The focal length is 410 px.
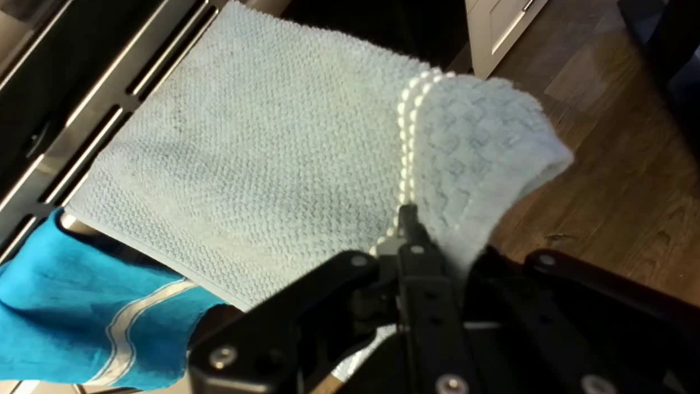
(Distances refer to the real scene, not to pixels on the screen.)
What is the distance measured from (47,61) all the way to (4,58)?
0.083 ft

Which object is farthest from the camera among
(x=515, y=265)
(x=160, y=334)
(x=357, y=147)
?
(x=160, y=334)

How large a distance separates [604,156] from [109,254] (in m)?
1.031

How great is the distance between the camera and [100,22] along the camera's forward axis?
31.7 cm

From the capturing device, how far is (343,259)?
0.401 feet

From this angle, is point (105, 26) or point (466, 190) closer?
point (466, 190)

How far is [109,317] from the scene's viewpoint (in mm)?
443

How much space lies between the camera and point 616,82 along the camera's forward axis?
1010mm

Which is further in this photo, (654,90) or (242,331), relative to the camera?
(654,90)

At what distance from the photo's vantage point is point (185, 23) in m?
0.364

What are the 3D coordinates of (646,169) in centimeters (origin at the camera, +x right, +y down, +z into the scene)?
(67.6, -6.4, 94.1)

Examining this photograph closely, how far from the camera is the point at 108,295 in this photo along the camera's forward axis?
41.4 cm

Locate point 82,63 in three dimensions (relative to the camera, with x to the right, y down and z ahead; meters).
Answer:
(-0.208, -0.104, 0.323)

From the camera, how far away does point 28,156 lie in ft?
1.076

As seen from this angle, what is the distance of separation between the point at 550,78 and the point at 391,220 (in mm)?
1059

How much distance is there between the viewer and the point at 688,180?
0.907m

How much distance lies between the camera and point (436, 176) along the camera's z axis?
0.146 meters

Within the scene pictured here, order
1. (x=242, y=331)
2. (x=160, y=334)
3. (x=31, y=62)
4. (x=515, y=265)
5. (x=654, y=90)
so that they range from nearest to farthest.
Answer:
1. (x=242, y=331)
2. (x=515, y=265)
3. (x=31, y=62)
4. (x=160, y=334)
5. (x=654, y=90)

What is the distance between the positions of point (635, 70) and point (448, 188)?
1128mm

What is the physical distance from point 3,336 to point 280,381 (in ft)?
1.263

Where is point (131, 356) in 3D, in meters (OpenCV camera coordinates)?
(-0.244, 0.178, 0.464)

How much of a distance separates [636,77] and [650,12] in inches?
5.70

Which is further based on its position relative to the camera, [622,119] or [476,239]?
[622,119]
